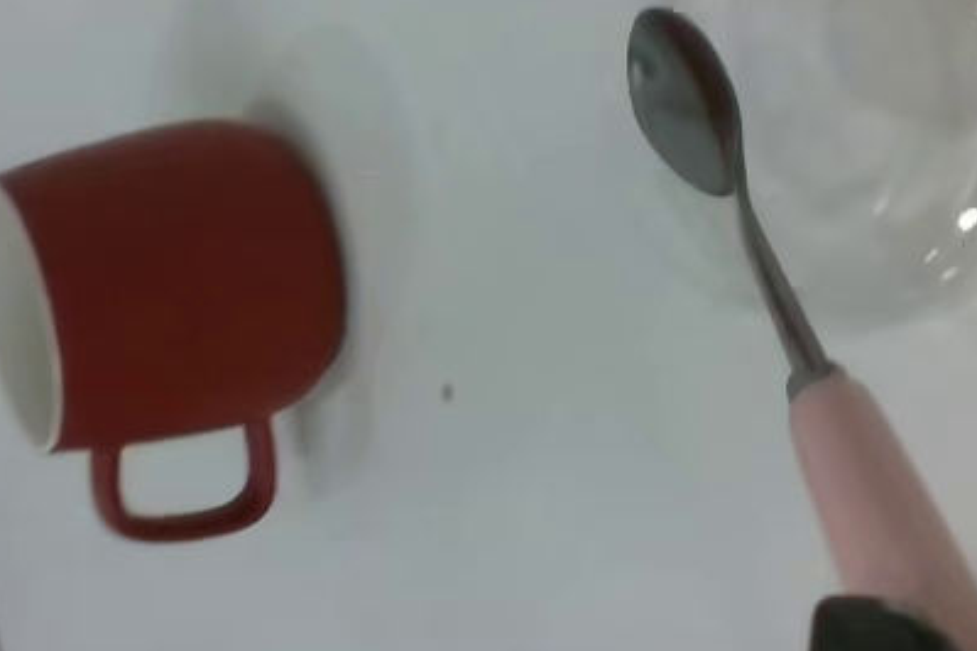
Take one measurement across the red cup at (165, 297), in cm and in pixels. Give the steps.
Actual size: about 12.4 cm
Edge pixels: (133, 135), (213, 534)
Apparent size = sqrt((213 - 133)^2 + (534 - 135)^2) = 407 px
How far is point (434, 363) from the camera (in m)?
0.394
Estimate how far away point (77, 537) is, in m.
0.748
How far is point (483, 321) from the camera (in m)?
0.369
